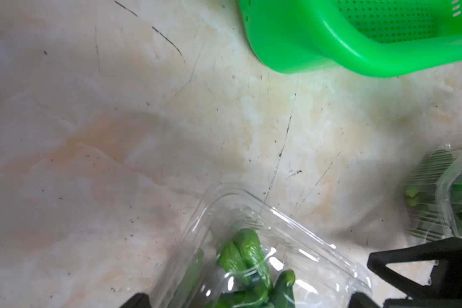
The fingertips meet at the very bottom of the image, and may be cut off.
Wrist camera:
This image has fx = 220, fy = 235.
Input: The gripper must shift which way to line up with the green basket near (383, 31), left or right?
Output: I'm going with right.
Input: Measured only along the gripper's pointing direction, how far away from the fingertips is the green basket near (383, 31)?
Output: Estimated 232 millimeters.
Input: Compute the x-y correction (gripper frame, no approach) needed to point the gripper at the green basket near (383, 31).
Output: Move the gripper 153 millimeters to the right and 116 millimeters up.
